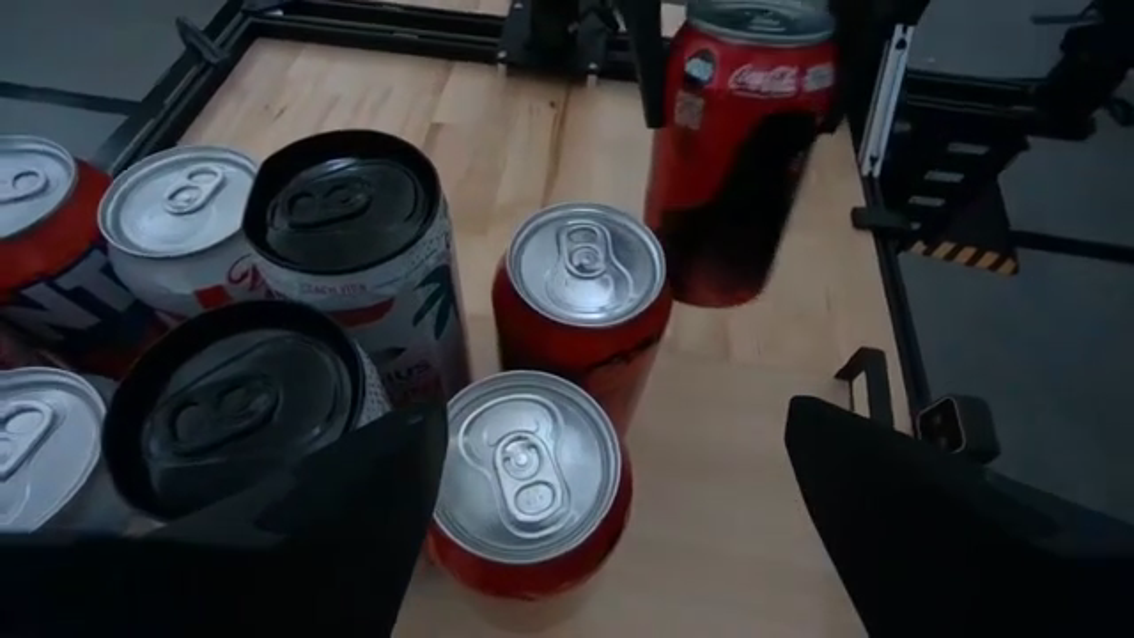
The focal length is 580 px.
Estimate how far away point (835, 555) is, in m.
0.09
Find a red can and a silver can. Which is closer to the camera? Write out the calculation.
Red can: pixel (750, 71), depth ≈ 19.1 cm
Silver can: pixel (57, 488), depth ≈ 14.0 cm
Depths: 14.0 < 19.1
Closer: silver can
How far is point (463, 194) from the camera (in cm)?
57.1
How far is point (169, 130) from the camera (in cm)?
57.5
